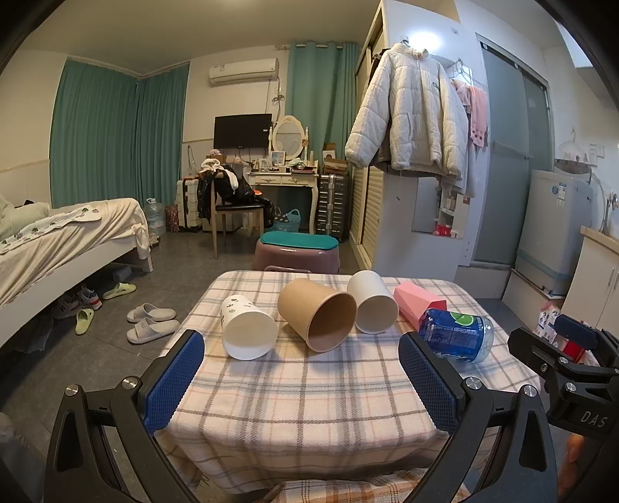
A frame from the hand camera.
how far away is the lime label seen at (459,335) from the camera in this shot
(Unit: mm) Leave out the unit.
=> 256
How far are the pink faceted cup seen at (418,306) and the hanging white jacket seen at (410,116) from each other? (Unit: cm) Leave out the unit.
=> 101.6
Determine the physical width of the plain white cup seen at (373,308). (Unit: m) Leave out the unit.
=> 0.056
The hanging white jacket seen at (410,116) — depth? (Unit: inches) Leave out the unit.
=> 35.2
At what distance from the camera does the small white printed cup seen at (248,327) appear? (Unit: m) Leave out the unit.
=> 0.284
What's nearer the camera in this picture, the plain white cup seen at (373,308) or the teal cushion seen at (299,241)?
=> plain white cup
